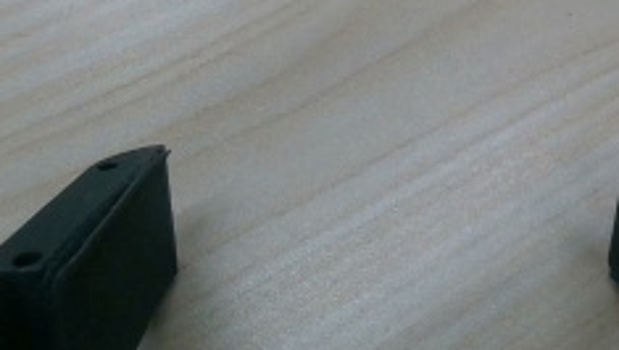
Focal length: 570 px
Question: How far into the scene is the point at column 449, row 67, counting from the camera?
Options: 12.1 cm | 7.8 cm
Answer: 12.1 cm

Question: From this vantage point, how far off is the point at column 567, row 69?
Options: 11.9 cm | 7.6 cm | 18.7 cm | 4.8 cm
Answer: 11.9 cm

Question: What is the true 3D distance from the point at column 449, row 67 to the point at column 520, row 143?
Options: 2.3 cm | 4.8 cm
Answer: 2.3 cm

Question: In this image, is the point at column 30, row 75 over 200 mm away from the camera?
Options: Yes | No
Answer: No

